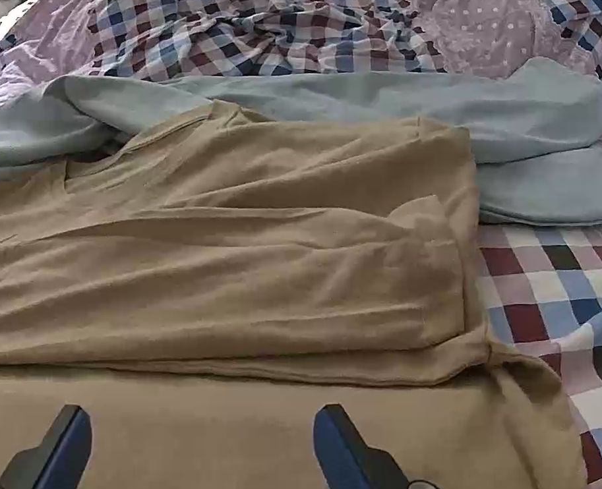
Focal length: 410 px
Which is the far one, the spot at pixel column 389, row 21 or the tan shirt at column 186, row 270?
The spot at pixel column 389, row 21
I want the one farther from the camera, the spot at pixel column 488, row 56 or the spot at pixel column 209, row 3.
The spot at pixel column 209, row 3
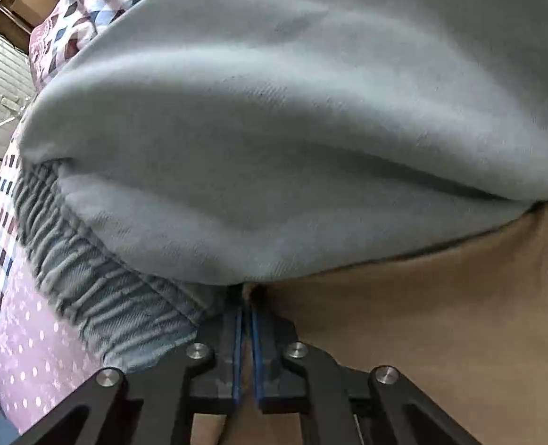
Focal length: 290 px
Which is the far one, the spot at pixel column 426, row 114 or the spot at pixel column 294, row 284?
The spot at pixel column 294, row 284
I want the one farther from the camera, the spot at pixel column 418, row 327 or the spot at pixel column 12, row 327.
The spot at pixel column 12, row 327
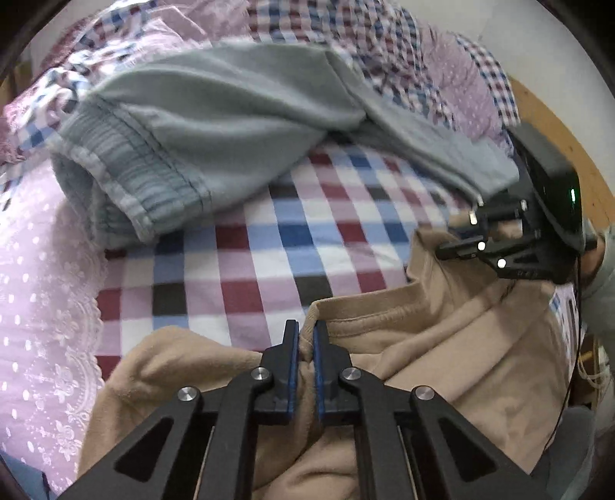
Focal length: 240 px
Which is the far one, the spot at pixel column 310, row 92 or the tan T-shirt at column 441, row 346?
The spot at pixel column 310, row 92
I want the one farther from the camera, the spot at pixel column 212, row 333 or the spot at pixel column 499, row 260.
The spot at pixel column 499, row 260
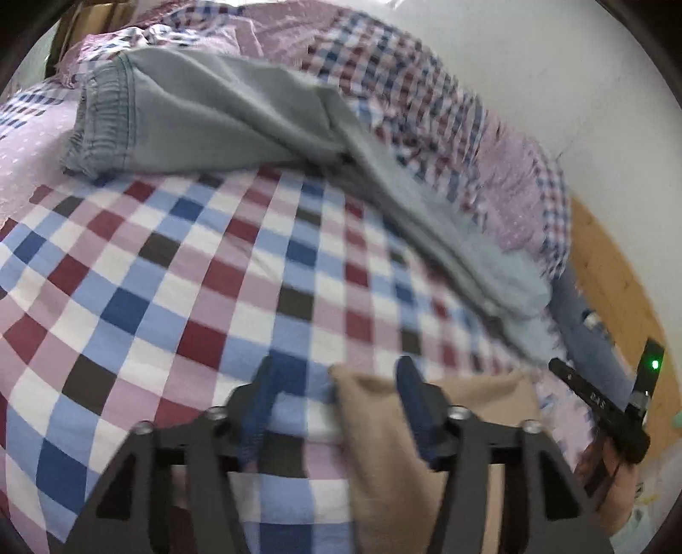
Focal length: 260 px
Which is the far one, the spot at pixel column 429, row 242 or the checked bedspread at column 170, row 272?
The spot at pixel column 429, row 242
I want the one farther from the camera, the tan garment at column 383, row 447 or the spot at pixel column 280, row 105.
The spot at pixel column 280, row 105
